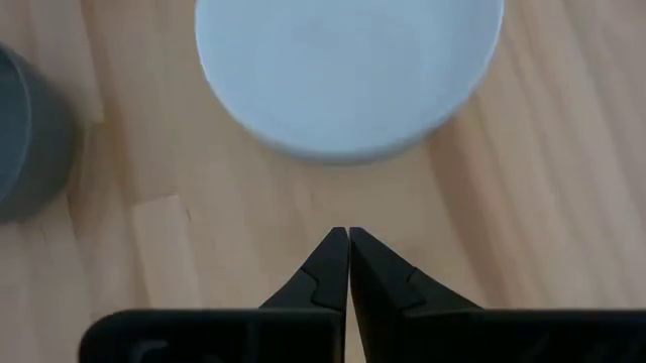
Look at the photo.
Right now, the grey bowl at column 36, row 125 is 9.4 in from the gripper tips.
